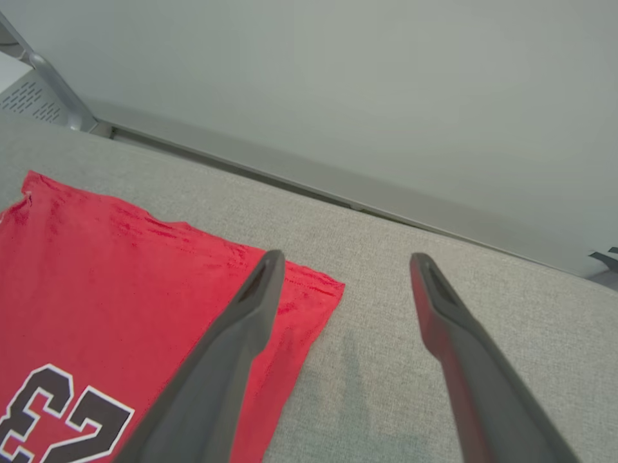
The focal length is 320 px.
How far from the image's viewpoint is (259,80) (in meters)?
0.444

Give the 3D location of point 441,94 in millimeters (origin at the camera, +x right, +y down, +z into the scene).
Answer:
(151, -157, 350)

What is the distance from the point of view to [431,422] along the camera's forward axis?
238 millimetres

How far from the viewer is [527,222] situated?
47.1 centimetres

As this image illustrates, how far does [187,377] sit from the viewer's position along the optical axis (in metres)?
0.065

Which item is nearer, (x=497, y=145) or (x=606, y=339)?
(x=606, y=339)

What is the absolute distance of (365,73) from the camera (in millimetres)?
367

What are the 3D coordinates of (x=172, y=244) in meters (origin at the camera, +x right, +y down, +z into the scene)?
(-0.127, 0.012, 0.306)

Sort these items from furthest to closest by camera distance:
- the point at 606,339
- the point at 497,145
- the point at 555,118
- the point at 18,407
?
the point at 497,145 > the point at 555,118 > the point at 606,339 > the point at 18,407

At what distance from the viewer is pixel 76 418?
0.237m

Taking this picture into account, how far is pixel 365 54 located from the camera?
346 mm

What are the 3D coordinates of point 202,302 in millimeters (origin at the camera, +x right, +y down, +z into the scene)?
(-90, 61, 276)

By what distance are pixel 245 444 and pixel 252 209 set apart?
206mm

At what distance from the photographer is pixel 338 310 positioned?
0.921 ft

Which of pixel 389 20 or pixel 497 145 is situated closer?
pixel 389 20

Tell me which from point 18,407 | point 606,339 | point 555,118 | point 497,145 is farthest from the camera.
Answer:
point 497,145

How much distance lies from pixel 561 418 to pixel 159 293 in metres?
0.352

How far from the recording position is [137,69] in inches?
20.87

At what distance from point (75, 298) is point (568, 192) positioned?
568mm

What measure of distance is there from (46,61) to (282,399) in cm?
78.2

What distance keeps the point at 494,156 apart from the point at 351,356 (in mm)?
316

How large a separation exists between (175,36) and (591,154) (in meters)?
0.547

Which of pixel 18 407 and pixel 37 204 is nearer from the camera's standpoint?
pixel 18 407
